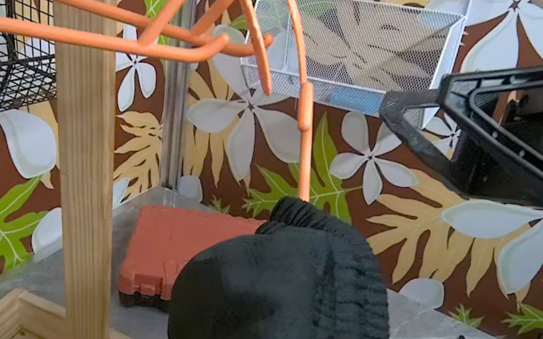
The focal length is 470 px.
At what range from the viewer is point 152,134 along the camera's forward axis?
909 mm

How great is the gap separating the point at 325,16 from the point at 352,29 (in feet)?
0.154

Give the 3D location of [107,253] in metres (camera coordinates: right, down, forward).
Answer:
(-0.162, 0.078, 0.442)

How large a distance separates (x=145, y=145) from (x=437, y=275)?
57.5cm

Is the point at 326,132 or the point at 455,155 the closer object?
the point at 455,155

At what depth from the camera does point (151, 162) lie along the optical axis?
93.4 centimetres

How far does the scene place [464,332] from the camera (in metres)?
0.722

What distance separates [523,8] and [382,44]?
0.179 metres

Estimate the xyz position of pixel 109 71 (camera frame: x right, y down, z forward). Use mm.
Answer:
(-128, -70, 375)

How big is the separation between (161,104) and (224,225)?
296mm

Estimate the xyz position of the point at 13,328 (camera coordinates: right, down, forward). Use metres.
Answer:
(-0.311, 0.180, 0.520)

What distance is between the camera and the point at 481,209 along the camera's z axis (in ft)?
2.443

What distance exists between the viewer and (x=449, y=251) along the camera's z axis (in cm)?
78.5

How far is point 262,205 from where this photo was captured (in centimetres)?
92.6

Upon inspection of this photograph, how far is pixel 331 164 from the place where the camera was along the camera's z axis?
83.8 centimetres

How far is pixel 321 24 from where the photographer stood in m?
0.771

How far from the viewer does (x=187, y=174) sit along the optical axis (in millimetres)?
990

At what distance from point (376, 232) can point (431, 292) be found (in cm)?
13.7

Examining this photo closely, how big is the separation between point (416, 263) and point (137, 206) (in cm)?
51.9
